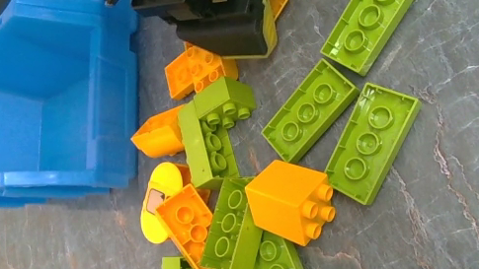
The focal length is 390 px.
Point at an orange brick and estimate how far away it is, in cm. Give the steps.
Pixel: (288, 196)
Edges: (250, 182), (333, 218)
Size in pixels = sqrt((333 - 250)^2 + (218 - 182)^2) = 90 px
Physical size ≈ 5.4 cm
Depth = focal length * physical size / size in pixels = 390 * 5.4 / 90 = 23.4 cm
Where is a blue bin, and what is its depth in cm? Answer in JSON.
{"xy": [37, 122], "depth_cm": 50.8}
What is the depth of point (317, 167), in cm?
25.2
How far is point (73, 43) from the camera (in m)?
0.368
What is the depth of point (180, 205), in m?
0.278
